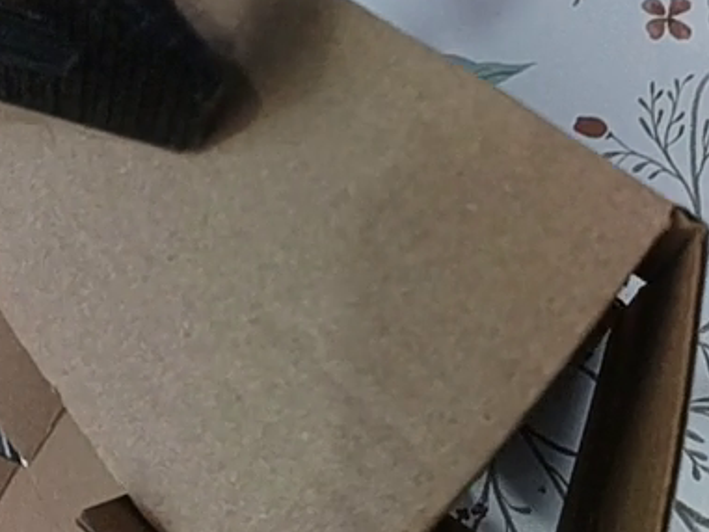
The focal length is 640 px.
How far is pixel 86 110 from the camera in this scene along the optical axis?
6.4 centimetres

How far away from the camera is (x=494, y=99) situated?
55mm

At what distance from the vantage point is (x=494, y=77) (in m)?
0.157

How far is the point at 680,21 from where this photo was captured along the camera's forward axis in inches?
5.35

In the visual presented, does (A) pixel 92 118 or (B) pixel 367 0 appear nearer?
(A) pixel 92 118

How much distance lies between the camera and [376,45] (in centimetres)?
6.0

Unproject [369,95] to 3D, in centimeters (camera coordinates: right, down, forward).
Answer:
(0.1, -1.6, 6.0)

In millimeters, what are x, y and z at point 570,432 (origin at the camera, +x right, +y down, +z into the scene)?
(51, 41, 144)

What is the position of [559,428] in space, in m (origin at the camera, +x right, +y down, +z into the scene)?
(0.049, 0.040, 0.146)

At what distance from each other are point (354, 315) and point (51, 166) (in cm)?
4.7

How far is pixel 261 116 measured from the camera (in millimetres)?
64

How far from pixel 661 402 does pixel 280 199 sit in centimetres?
4.1

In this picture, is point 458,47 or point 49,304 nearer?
point 49,304

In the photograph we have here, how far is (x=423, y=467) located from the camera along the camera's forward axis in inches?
2.13

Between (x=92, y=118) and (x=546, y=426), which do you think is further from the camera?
(x=546, y=426)

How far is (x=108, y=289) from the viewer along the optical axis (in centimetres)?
7.0

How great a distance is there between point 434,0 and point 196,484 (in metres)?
0.146

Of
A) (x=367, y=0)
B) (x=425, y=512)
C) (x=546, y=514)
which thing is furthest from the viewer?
(x=367, y=0)

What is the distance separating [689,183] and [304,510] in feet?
0.399

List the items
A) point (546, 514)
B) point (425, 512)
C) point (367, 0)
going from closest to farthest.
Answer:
point (425, 512) → point (546, 514) → point (367, 0)

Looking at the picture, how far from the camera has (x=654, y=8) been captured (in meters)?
0.139

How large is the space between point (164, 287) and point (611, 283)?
4.5cm

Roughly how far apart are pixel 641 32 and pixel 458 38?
0.161 feet
